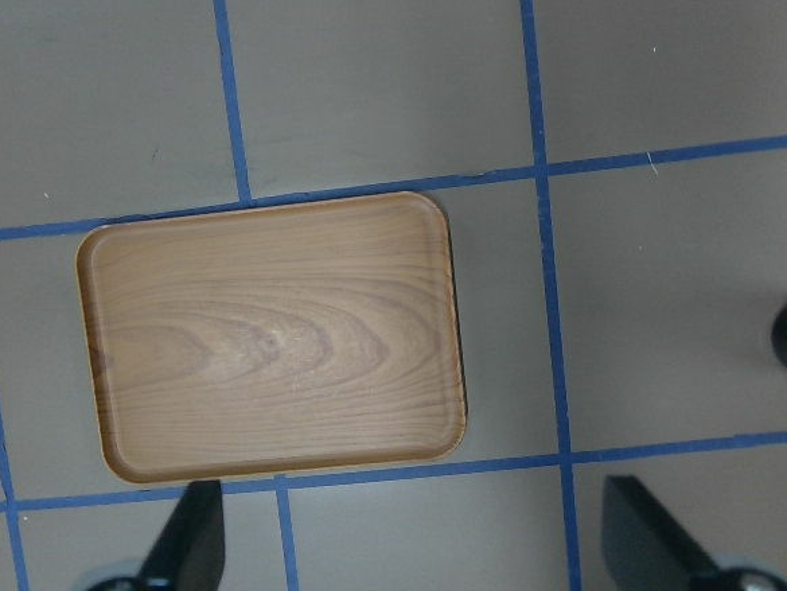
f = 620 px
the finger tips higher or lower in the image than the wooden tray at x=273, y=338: lower
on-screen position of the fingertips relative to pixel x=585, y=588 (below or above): above
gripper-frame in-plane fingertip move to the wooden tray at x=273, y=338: left: 3.5 inches, then down: 1.6 inches
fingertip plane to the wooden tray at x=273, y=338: 14.3 inches
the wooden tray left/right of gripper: left
